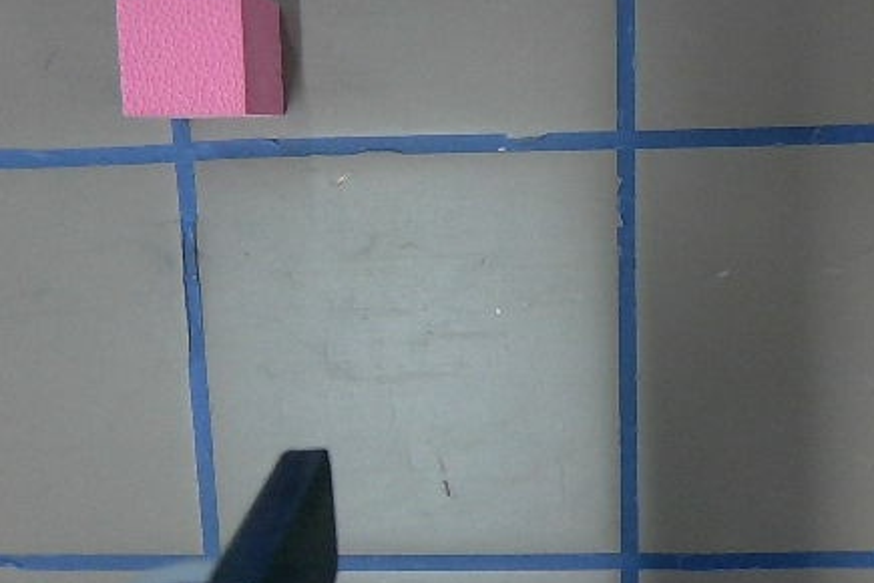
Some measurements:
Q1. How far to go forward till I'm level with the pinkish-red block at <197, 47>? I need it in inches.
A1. 11.8 in

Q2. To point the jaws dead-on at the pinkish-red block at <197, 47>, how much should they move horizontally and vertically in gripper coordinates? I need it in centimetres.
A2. left: 18.3 cm; up: 6.7 cm

